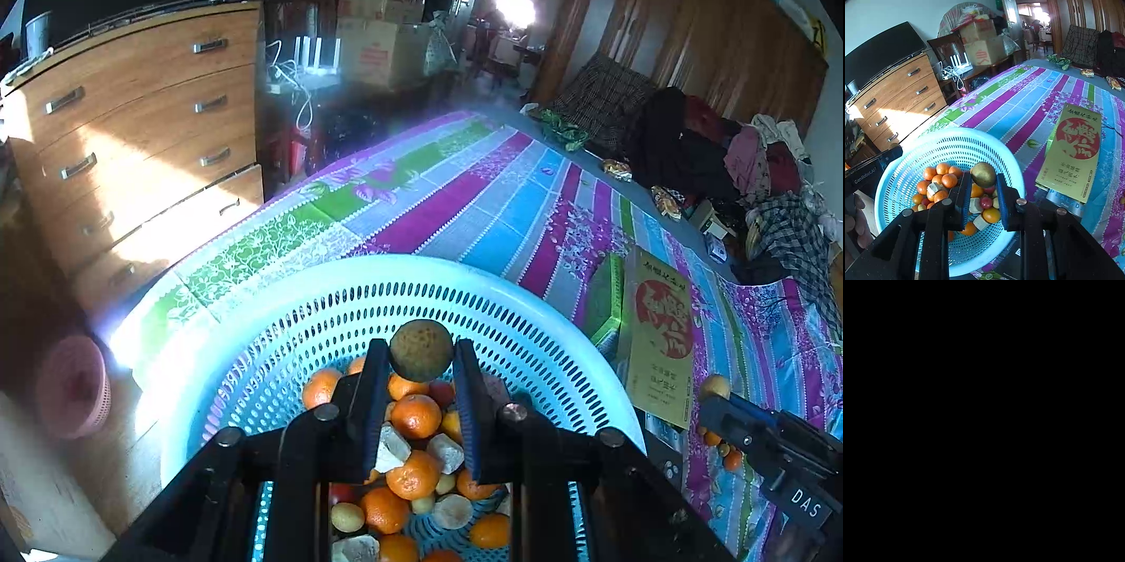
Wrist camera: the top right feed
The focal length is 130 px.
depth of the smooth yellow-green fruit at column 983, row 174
11.1 centimeters
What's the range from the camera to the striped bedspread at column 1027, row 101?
56.4 centimeters
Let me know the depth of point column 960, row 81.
121.8 centimeters
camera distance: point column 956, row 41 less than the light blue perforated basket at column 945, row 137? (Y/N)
N
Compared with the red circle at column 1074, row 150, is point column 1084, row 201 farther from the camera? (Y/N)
N
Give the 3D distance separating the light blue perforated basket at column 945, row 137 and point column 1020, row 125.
27.0 centimeters
